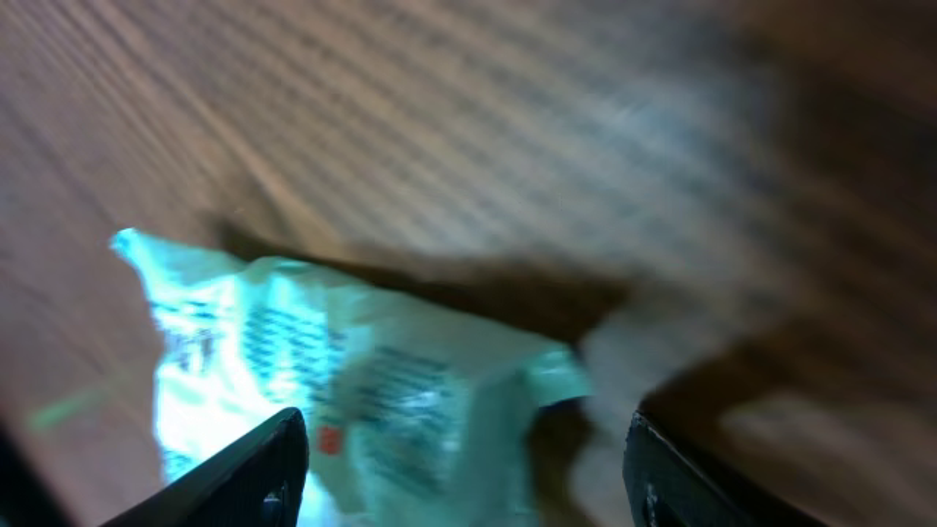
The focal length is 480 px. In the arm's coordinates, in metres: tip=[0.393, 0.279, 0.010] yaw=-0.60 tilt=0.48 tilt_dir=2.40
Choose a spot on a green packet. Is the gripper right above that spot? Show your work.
Green packet: pixel (417, 382)
Where the gripper would land: (463, 435)
Error right in the picture: about -0.008 m
Error up in the picture: about 0.012 m
Picture right, in the arm's axes = (cos(yaw), sin(yaw)) = (cos(-0.60), sin(-0.60)) = (0.825, -0.565)
Picture up, in the arm's axes = (-sin(yaw), cos(yaw)) = (0.565, 0.825)
Move = error right * picture right + error up * picture up = -0.008 * (0.825, -0.565) + 0.012 * (0.565, 0.825) = (0.000, 0.014) m
Goal = tip + move = (0.393, 0.279) + (0.000, 0.014) = (0.393, 0.293) m
Length of the move = sqrt(0.000^2 + 0.014^2) = 0.014 m
Lined up (within 0.02 m)? 0.014 < 0.02, so yes
